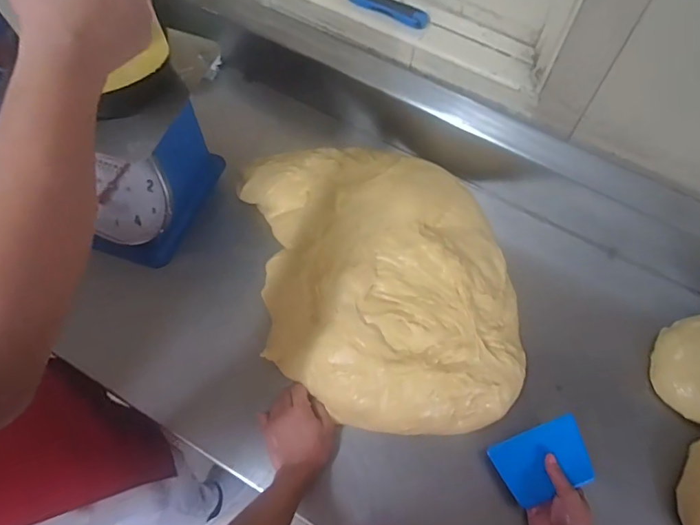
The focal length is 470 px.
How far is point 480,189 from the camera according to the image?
879mm

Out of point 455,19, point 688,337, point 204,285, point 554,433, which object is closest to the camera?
point 554,433

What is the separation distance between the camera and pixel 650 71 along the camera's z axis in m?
0.62

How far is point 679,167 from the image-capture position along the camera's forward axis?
27.00 inches

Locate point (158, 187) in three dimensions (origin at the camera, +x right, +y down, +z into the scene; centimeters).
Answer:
(-29.4, -11.6, 74.8)

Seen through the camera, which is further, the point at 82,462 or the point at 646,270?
the point at 646,270

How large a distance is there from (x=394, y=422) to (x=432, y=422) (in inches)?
2.14

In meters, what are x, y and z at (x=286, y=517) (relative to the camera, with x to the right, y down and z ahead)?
(-0.071, 0.291, 0.538)

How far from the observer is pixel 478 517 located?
633 millimetres

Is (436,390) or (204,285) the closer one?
(436,390)

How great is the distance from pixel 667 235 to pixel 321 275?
0.58 m

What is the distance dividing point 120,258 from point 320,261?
327 mm

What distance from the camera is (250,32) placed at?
36.68 inches

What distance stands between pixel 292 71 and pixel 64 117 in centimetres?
65.4

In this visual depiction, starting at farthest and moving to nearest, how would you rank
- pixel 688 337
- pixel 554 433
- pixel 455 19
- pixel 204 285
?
pixel 204 285, pixel 455 19, pixel 688 337, pixel 554 433

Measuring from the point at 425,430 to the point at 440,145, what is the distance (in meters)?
0.50

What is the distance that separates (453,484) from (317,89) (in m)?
0.74

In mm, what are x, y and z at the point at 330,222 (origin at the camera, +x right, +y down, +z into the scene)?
(-31, -66, 774)

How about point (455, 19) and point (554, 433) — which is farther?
point (455, 19)

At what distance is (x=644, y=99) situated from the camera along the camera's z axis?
64.6 centimetres

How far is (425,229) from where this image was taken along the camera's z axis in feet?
2.50

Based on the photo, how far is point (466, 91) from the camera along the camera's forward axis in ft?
2.62

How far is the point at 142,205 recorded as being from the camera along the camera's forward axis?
2.530ft
